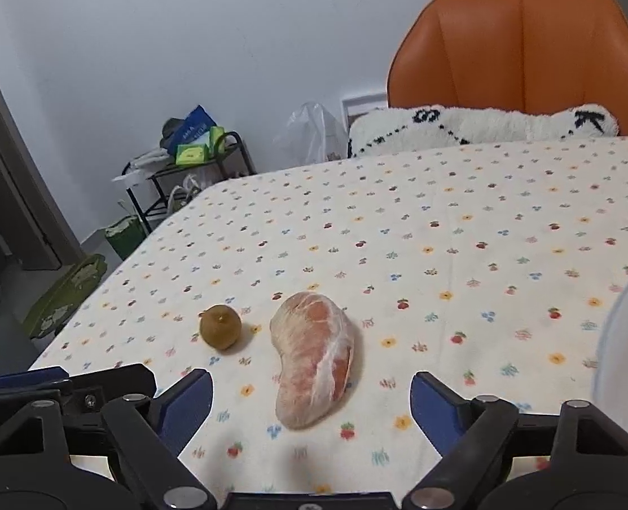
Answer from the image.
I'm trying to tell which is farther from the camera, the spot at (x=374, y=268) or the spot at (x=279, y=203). the spot at (x=279, y=203)
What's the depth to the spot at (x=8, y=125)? 1.97 m
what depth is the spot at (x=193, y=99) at 1.83 m
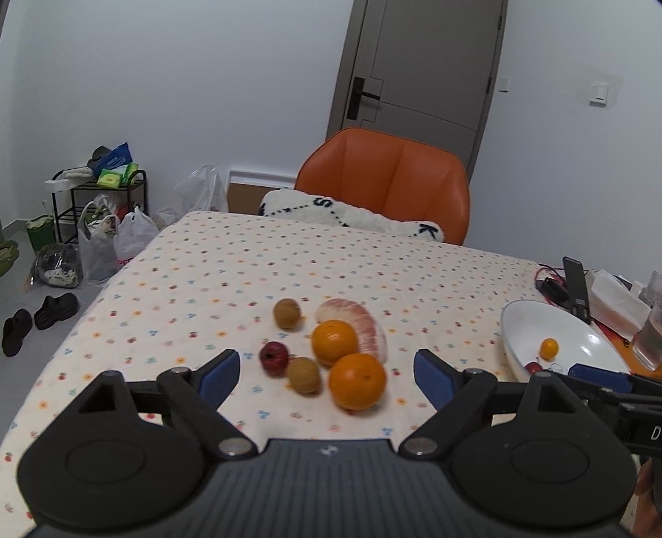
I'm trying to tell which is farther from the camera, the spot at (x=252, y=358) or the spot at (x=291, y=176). the spot at (x=291, y=176)
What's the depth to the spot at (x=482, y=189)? 1.60 m
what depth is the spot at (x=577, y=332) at 0.32 m
